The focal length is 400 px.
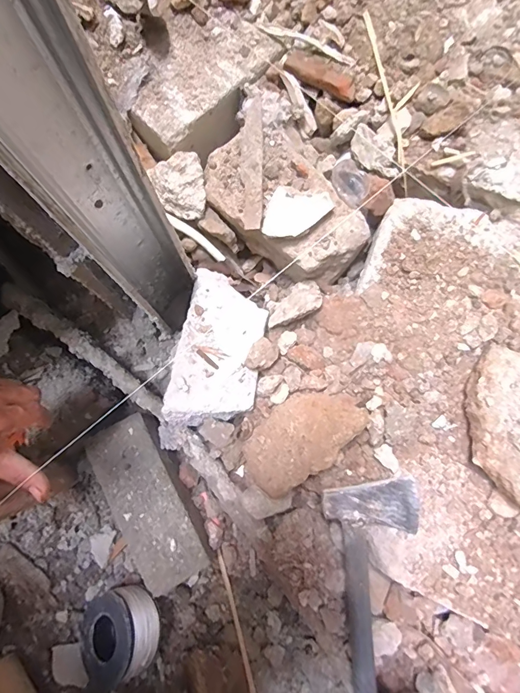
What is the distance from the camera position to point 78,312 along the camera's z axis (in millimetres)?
557

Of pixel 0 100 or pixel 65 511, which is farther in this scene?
pixel 65 511

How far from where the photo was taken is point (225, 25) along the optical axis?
475 mm

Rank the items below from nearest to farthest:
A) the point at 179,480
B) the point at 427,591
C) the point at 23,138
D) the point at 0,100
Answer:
1. the point at 0,100
2. the point at 23,138
3. the point at 427,591
4. the point at 179,480

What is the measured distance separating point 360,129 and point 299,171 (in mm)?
91

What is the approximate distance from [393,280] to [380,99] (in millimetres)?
225

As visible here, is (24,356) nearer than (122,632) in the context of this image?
No

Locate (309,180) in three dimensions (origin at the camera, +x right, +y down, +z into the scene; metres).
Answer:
(0.057, -0.189, 0.452)

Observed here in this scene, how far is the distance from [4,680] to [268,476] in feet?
1.18

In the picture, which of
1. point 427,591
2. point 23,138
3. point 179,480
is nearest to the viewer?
point 23,138

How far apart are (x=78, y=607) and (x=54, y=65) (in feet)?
1.81

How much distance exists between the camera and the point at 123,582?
487 millimetres

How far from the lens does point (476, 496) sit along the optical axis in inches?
15.48

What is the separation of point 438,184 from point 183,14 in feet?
1.19

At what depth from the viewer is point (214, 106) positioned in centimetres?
45.9

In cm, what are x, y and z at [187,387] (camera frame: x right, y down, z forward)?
(-7.5, 4.3, 41.4)

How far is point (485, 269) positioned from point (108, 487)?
0.49 metres

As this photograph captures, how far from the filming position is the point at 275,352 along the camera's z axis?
1.427ft

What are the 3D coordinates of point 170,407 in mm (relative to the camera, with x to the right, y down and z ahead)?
(-94, 64, 412)

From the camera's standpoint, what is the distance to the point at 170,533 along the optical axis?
45.6 cm

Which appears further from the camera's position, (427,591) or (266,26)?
(266,26)

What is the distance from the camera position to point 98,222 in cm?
33.9

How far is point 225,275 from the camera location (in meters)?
0.50
